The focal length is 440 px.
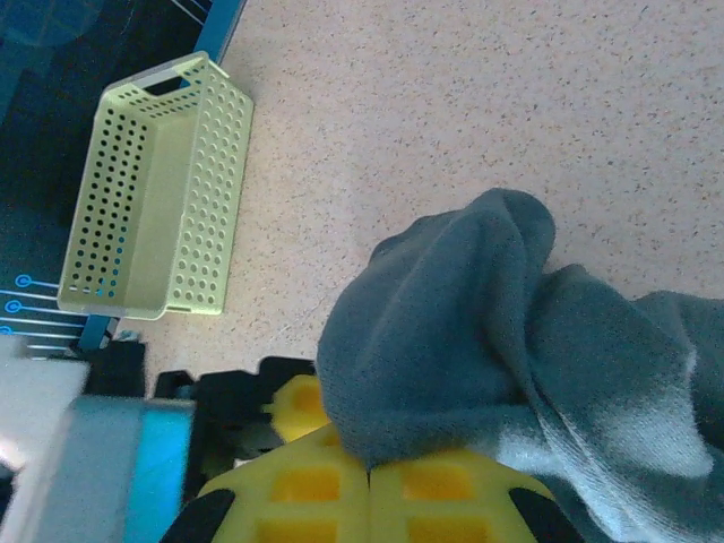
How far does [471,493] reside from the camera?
65 millimetres

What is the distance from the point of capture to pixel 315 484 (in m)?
0.072

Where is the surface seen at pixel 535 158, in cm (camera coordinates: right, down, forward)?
(14.1, -9.6, 36.1)

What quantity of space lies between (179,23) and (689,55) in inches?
24.01

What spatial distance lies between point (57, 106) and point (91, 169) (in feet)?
0.263

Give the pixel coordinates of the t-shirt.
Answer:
(475, 329)

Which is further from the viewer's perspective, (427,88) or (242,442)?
(427,88)

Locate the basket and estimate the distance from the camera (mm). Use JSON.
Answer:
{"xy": [204, 192], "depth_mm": 470}

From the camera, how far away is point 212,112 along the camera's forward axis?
0.477 m

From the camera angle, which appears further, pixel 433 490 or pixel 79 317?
pixel 79 317

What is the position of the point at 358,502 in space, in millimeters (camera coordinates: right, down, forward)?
(-1, 31, 60)

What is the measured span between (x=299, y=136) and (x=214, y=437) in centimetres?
40.4

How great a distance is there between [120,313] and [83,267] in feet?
0.440

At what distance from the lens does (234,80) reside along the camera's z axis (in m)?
0.570

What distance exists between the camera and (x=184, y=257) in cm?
44.9

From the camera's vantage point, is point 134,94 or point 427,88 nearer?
point 427,88

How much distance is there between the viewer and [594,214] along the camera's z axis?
331 mm

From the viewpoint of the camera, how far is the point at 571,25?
366 millimetres

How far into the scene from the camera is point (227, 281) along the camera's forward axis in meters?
0.509
